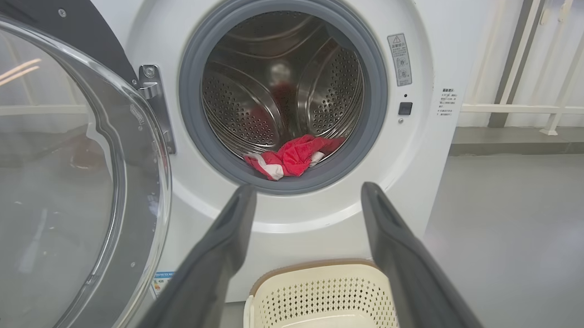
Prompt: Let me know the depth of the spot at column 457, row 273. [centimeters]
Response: 68.4 cm

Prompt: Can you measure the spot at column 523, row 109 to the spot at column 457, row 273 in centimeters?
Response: 121.9 cm

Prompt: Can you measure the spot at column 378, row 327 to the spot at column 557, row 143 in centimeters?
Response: 143.3 cm

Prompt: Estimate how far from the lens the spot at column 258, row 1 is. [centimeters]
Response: 35.1 cm

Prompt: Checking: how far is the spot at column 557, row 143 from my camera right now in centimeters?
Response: 125.3 cm

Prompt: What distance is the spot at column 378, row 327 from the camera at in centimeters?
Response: 56.3 cm

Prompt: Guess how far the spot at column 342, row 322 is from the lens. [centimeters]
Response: 58.6 cm

